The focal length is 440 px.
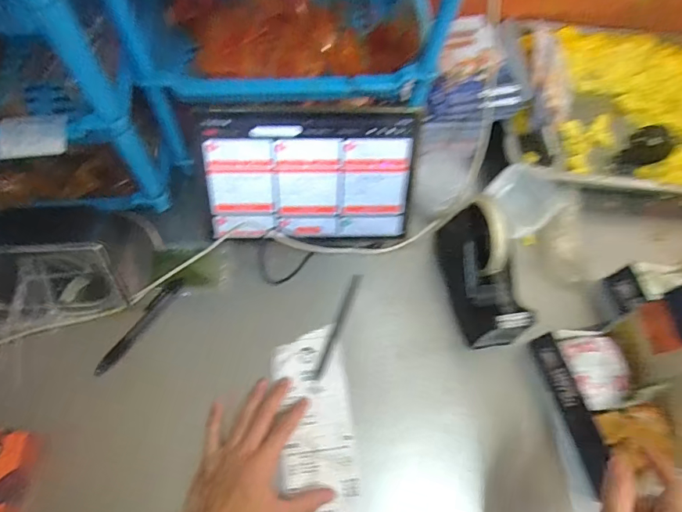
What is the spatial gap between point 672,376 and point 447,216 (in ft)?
0.915

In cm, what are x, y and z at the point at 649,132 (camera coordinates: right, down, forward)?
(41.8, -16.7, 62.3)

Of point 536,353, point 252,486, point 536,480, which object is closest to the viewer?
point 252,486

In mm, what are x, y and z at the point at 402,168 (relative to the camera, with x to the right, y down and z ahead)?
(70, -101, 518)

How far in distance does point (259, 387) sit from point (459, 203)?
0.323m

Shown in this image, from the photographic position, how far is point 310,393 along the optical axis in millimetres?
497

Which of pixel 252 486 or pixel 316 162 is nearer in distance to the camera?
pixel 252 486

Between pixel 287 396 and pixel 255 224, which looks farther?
pixel 255 224

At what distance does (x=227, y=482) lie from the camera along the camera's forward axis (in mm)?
423

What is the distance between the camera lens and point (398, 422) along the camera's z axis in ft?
1.701

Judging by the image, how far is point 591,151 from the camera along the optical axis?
0.650 m

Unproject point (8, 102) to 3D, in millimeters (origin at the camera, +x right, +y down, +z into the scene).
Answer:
(-352, -162, 455)

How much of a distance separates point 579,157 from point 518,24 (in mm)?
203

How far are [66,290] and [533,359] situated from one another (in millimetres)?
551

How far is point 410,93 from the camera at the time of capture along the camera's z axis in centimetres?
46.7

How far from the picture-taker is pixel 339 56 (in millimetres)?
492

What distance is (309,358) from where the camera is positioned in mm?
513

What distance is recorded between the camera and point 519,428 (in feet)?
1.634

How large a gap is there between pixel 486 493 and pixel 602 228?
373 millimetres

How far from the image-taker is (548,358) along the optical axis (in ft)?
1.695

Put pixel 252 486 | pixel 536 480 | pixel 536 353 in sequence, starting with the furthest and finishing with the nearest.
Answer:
pixel 536 353, pixel 536 480, pixel 252 486

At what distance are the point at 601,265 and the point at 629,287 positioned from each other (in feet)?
0.153

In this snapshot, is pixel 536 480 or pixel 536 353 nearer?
pixel 536 480
